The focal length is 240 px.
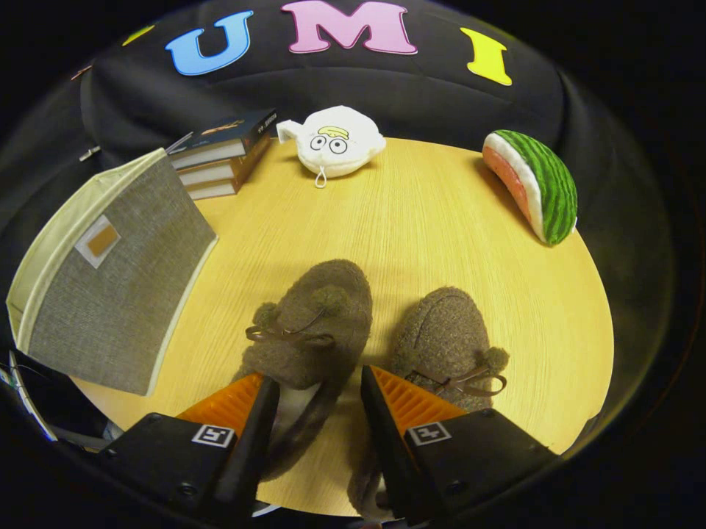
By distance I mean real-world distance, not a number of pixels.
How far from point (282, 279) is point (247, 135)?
0.289 meters

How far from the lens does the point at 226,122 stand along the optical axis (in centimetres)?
41.2

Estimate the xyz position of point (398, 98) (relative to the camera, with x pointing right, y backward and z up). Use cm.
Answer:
(15.0, -52.7, 54.5)

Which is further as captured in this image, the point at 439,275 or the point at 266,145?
the point at 266,145

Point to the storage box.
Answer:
(118,286)

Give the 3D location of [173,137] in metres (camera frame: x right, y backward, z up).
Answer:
(-0.633, -0.583, 0.558)

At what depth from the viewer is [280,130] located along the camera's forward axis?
14.38 inches

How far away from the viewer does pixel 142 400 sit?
0.151 meters

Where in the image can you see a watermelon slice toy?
(537, 184)

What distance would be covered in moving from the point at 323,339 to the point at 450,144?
776 mm

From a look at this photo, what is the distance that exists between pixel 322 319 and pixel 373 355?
88 mm

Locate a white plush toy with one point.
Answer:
(335,139)

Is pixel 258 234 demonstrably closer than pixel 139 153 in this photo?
Yes

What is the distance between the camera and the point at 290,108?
563mm

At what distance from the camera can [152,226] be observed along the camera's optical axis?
0.594 feet

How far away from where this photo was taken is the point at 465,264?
0.275 metres

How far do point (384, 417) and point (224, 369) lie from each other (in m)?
0.187

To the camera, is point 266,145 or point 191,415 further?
point 266,145

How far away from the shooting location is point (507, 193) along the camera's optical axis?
389 mm

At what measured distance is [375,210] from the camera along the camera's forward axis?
1.132ft

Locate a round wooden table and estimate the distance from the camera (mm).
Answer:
[435,220], 328 mm
